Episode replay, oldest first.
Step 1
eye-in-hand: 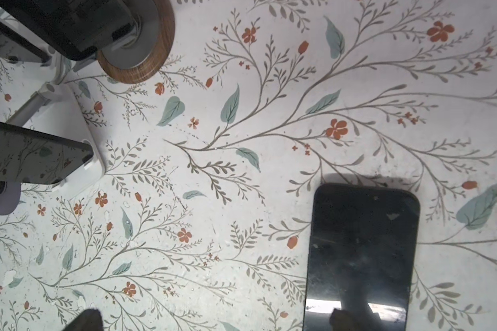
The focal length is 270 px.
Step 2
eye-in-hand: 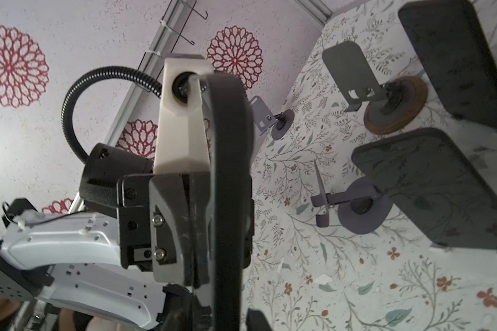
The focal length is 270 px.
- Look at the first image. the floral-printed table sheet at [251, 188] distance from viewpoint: 0.237 m
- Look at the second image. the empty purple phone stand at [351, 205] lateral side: right
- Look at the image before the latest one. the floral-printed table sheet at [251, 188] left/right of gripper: right
